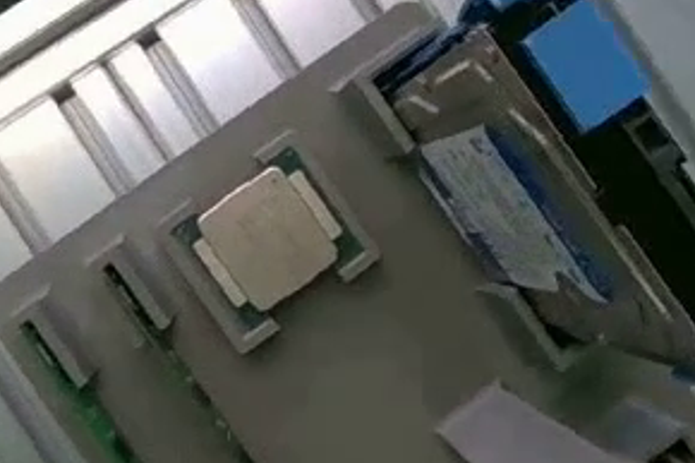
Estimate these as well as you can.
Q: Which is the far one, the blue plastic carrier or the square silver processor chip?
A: the square silver processor chip
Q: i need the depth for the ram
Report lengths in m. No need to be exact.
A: 0.35 meters
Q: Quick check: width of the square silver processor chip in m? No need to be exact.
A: 0.05 meters
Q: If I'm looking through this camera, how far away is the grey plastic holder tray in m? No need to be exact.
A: 0.36 meters
